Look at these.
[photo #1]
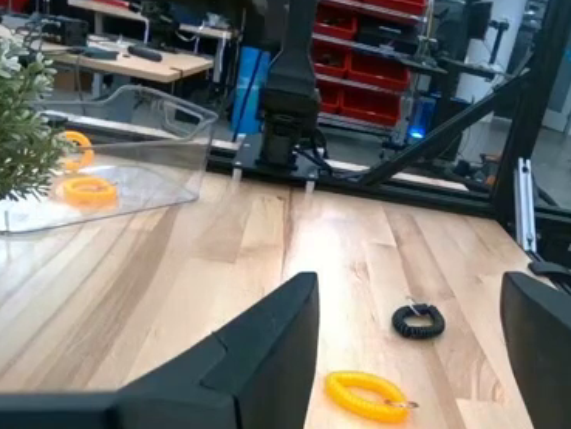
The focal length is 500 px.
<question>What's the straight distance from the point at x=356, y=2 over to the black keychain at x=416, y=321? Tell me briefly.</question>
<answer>About 3.29 meters apart.</answer>
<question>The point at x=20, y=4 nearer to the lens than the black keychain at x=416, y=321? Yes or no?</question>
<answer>No</answer>
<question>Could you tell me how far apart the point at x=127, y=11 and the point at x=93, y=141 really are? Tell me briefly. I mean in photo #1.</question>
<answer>~3.21 meters</answer>
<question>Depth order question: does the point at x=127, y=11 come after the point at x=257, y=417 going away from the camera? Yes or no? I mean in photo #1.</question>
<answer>Yes</answer>
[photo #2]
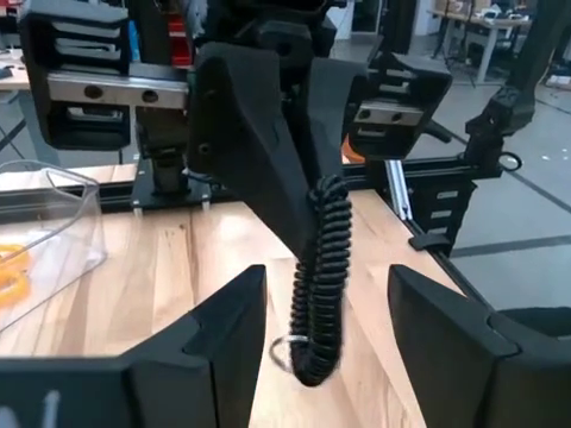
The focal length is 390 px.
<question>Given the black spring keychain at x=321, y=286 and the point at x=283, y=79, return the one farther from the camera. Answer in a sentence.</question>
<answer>The more distant is the point at x=283, y=79.</answer>
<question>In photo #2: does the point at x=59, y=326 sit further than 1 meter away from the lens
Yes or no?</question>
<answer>No</answer>
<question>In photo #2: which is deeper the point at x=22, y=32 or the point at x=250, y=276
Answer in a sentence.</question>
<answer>The point at x=22, y=32 lies farther out.</answer>
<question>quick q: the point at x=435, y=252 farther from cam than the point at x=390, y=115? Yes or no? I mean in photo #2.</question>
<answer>Yes</answer>
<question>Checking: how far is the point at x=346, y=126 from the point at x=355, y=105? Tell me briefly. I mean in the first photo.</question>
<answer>roughly 0.17 meters</answer>
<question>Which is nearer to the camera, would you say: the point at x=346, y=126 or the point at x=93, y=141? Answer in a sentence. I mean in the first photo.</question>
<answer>The point at x=93, y=141 is the nearer one.</answer>
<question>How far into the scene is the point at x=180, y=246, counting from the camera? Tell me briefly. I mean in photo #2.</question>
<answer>Roughly 0.56 meters.</answer>
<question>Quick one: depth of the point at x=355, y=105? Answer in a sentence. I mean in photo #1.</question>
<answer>It's about 3.83 meters away.</answer>
